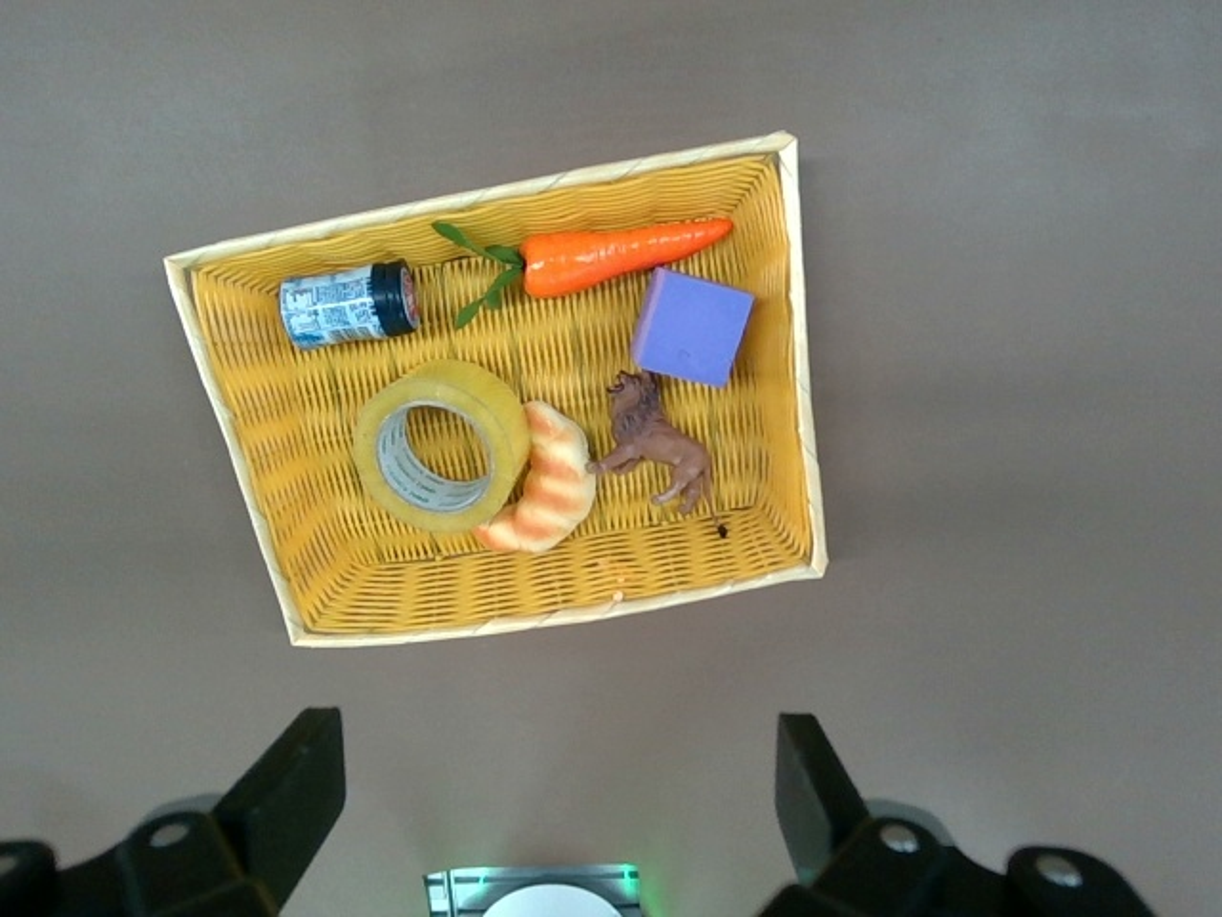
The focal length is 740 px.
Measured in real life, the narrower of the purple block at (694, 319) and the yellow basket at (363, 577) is the purple block.
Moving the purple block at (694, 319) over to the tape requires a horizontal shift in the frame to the left.
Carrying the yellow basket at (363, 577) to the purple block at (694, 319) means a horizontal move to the right in the frame.
